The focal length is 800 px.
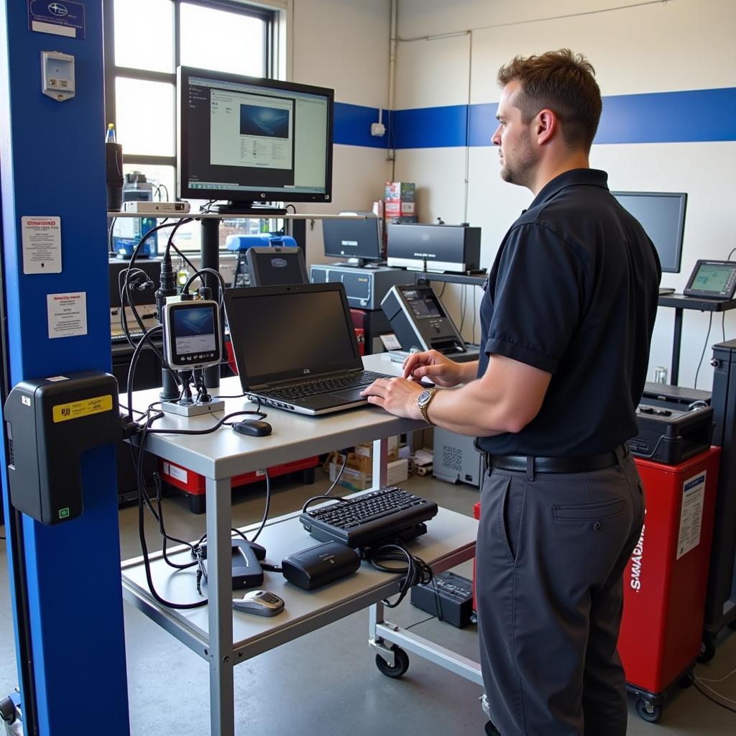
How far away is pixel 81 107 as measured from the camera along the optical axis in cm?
158

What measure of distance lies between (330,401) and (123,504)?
2.32 m

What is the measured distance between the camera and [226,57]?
205 inches

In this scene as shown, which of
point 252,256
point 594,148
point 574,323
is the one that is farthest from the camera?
point 594,148

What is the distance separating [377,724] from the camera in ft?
7.65

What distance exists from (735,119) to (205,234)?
352cm

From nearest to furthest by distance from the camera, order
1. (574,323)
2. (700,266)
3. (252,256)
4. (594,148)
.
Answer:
(574,323), (252,256), (700,266), (594,148)

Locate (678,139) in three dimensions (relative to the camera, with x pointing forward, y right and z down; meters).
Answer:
(4.64, 1.80, -1.33)

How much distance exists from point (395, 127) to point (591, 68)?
464 cm

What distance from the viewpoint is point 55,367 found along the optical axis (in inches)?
64.4

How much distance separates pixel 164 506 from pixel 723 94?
147 inches

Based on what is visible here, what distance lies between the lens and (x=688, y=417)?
7.91 feet

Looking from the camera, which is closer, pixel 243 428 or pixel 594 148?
pixel 243 428

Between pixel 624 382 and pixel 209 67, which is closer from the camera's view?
pixel 624 382

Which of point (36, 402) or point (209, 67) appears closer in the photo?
point (36, 402)

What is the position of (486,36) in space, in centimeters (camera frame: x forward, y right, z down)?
(544, 81, -225)

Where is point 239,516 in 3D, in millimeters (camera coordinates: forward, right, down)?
(3725, -597, 690)

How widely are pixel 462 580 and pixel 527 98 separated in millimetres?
2043

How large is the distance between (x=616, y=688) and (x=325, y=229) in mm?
3742

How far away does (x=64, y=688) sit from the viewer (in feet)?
5.66

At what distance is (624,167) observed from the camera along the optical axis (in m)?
4.88

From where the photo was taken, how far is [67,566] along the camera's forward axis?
66.8 inches

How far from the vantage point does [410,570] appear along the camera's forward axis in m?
2.00
